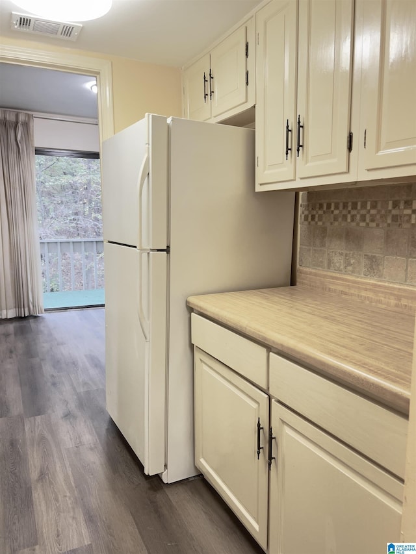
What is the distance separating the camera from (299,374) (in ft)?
3.94

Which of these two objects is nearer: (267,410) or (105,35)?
(267,410)

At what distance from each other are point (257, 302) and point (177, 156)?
0.71m

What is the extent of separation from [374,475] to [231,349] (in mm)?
685

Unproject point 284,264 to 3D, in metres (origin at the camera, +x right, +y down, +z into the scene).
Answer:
(0.40, -0.06, 2.16)

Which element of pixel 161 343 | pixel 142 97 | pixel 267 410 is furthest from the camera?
pixel 142 97

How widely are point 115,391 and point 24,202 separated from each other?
11.3 ft

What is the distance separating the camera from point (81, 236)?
5.90m

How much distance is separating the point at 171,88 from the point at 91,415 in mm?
2151

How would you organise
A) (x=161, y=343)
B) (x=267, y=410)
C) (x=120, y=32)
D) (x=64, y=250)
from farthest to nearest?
1. (x=64, y=250)
2. (x=120, y=32)
3. (x=161, y=343)
4. (x=267, y=410)

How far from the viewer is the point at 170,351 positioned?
1874mm

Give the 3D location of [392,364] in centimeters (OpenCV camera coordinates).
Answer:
(45, 21, 101)

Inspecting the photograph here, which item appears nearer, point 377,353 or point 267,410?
point 377,353

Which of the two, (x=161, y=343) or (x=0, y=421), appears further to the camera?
(x=0, y=421)

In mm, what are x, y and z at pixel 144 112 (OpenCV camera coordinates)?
(-401, -1043, 2623)

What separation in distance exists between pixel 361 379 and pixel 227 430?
0.82 m

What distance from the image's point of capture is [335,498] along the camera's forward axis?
1.09 metres

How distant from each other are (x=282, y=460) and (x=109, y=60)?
7.75 feet

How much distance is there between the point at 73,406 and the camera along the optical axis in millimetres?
2771

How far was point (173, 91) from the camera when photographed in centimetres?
267

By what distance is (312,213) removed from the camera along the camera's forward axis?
6.80 feet

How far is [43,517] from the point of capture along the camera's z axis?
68.2 inches

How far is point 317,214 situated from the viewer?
204 centimetres
